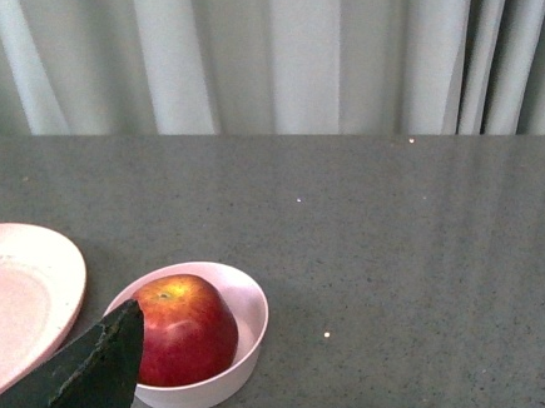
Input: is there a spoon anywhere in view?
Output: no, there's no spoon
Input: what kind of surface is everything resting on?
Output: a dark grey speckled countertop or table
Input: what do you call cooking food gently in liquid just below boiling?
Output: simmering
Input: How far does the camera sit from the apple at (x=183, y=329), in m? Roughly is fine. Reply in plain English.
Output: Its depth is about 0.33 m.
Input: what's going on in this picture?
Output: a red and yellow fruit sits in a pale pink bowl on a dark speckled surface, with a pink dish at the left, a dark gripper finger in front and a light curtain behind.
